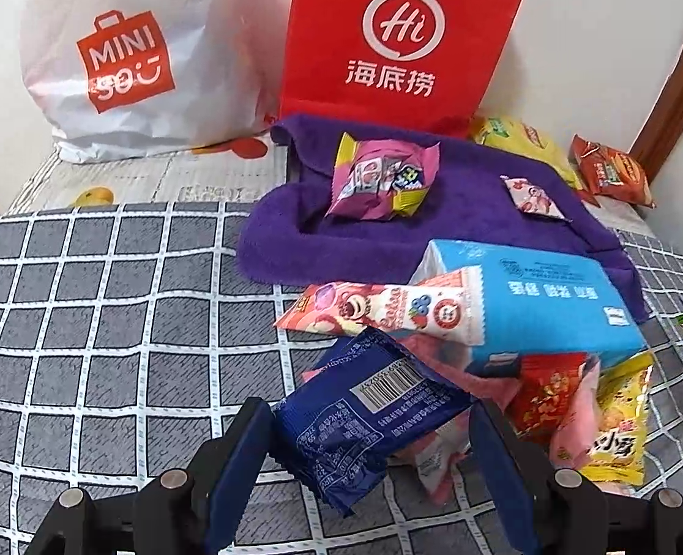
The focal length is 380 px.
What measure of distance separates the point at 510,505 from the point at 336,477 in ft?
0.171

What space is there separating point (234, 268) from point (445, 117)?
29.7 centimetres

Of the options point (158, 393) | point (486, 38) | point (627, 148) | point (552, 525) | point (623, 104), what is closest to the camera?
point (552, 525)

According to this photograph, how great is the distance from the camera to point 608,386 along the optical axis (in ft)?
0.653

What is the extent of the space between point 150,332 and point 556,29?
0.623m

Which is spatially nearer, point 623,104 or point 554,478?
point 554,478

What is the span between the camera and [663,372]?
10.04 inches

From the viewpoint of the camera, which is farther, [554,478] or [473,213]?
[473,213]

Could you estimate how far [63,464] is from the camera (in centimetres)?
14.2

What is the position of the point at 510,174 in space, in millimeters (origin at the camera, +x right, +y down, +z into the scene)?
(202, -130, 414)

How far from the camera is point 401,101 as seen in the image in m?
0.381

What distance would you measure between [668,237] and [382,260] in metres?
0.680

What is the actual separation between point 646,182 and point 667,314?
1.174 feet

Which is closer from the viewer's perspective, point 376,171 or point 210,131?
point 376,171

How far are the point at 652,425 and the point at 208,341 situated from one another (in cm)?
34.7

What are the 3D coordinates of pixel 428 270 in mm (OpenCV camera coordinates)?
(54, -5, 229)

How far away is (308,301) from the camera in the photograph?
0.221 m

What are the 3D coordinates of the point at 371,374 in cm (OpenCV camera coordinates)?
(0.9, 3.1, 11.6)

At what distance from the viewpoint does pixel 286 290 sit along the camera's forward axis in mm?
251

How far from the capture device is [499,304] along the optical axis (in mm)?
193

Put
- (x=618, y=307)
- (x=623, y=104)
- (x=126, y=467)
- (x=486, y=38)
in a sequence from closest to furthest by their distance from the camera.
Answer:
(x=126, y=467) < (x=618, y=307) < (x=486, y=38) < (x=623, y=104)

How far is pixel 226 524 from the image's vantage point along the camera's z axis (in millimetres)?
65

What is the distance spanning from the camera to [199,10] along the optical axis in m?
0.248
